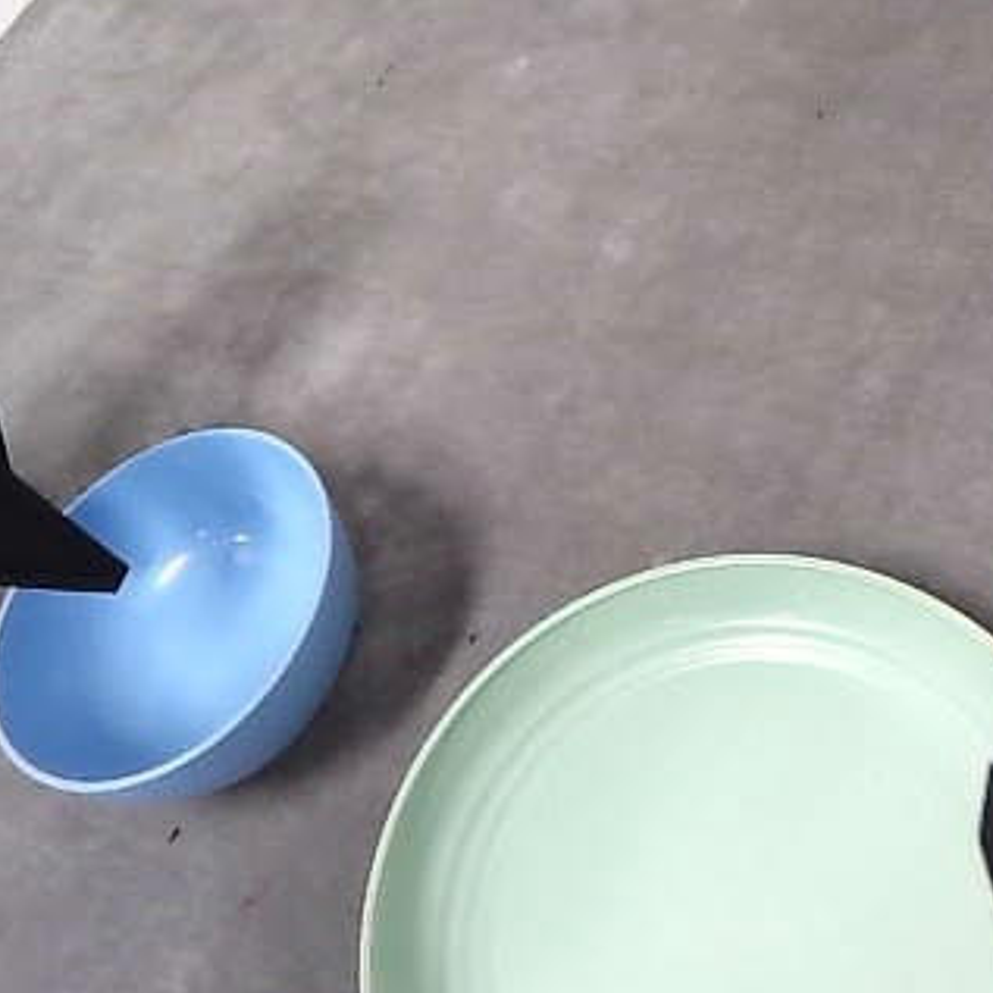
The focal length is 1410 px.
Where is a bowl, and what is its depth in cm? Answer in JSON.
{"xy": [189, 624], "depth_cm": 52.0}
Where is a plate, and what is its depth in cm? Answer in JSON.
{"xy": [725, 913], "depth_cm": 37.9}
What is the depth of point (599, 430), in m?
0.505
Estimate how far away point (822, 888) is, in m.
0.372
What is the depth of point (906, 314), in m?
0.474
